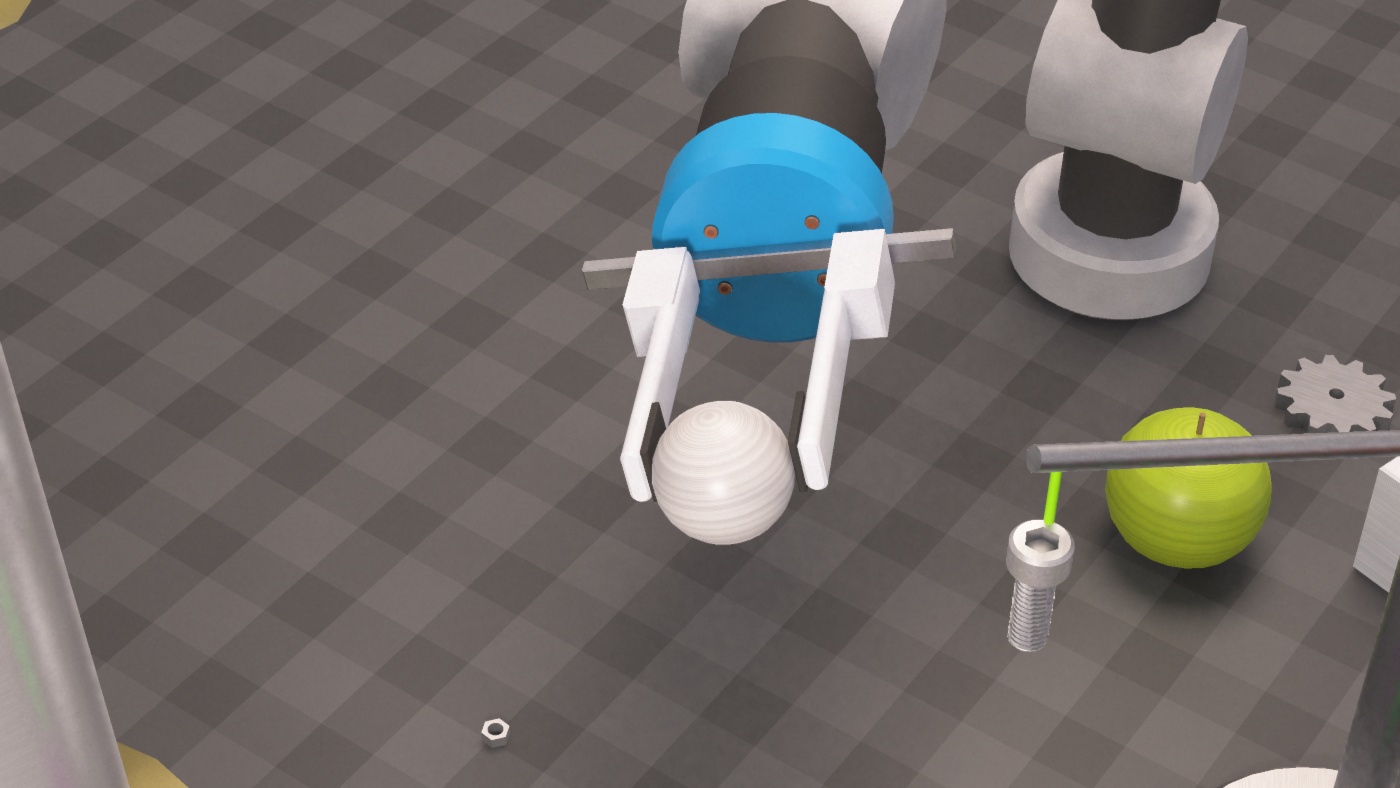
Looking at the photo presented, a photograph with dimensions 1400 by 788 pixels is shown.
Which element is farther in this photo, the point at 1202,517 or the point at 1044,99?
the point at 1044,99

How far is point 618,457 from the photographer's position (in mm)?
1130

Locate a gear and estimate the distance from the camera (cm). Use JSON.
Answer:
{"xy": [1334, 397], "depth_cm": 116.2}

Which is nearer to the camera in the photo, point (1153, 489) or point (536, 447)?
point (1153, 489)

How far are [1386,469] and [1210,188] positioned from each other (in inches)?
10.39

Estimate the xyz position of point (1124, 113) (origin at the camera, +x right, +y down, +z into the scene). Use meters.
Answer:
(0.184, -0.121, 1.136)

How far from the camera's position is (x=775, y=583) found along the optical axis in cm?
107.7

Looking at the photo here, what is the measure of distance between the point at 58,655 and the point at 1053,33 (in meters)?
0.643

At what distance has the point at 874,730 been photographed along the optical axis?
102.0cm

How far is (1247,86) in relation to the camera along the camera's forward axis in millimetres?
1340

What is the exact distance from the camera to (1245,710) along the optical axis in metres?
1.031

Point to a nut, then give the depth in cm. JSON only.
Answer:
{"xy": [495, 727], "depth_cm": 101.4}

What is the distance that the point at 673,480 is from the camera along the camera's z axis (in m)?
0.767

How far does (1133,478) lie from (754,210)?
0.270m

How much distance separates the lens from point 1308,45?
1.368 m

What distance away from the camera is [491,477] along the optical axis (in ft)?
3.673

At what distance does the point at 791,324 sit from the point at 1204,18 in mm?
336

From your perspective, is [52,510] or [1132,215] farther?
[1132,215]

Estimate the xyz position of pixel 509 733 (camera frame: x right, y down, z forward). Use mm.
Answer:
(-74, 131, 1014)
